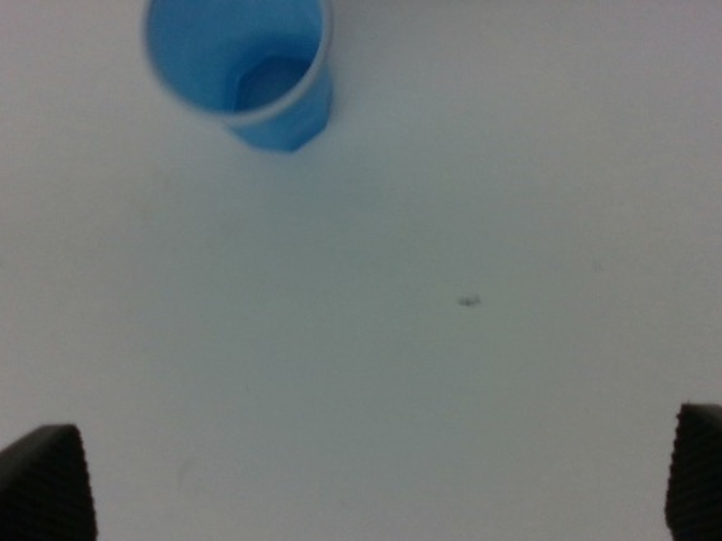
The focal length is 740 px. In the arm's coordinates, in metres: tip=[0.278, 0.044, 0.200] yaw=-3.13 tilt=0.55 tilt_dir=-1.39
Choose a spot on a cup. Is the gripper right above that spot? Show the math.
Cup: pixel (242, 68)
Going straight down, the gripper lands at: (419, 463)
Offset right in the picture ≈ -0.075 m
Offset up in the picture ≈ 0.175 m
Picture right, in the arm's axes = (cos(yaw), sin(yaw)) = (cos(-3.13), sin(-3.13)) = (-1.000, -0.012)
Picture up, in the arm's axes = (-sin(yaw), cos(yaw)) = (0.012, -1.000)
Move = offset right * picture right + offset up * picture up = -0.075 * (-1.000, -0.012) + 0.175 * (0.012, -1.000) = (0.077, -0.174) m
New position = tip + move = (0.278, 0.044) + (0.077, -0.174) = (0.355, -0.130) m
Distance to move = sqrt(0.077^2 + (-0.174)^2) = 0.190 m
Lined up (within 0.02 m)? 0.190 >= 0.02, so no
